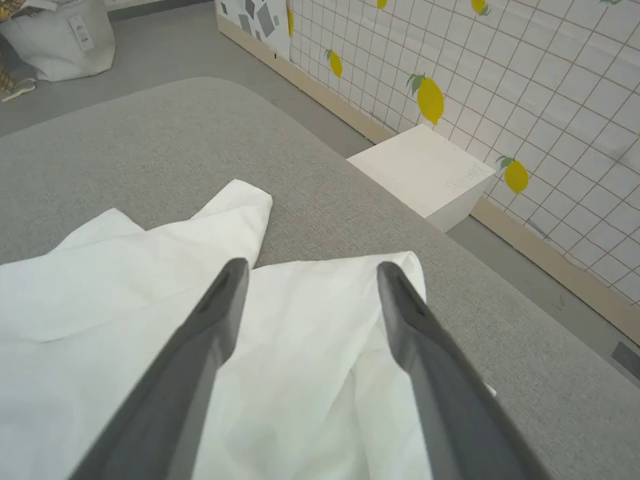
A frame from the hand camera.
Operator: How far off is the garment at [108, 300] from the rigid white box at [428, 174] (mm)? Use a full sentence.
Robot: Between the rigid white box at [428, 174] and the garment at [108, 300], the distance is 633 mm.
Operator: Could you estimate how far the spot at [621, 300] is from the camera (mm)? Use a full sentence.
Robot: The spot at [621, 300] has a depth from the camera of 637 mm.
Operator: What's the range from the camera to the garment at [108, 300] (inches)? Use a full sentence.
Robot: Relative to the camera, the garment at [108, 300] sits at a depth of 8.8 in.
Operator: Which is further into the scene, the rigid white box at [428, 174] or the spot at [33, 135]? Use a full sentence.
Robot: Out of the rigid white box at [428, 174] and the spot at [33, 135], the one further from the camera is the rigid white box at [428, 174].
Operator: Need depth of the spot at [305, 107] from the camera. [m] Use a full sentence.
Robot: The camera is separated from the spot at [305, 107] by 1.087 m.
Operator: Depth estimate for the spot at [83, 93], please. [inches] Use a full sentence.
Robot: Looking through the camera, the spot at [83, 93] is about 42.0 in away.
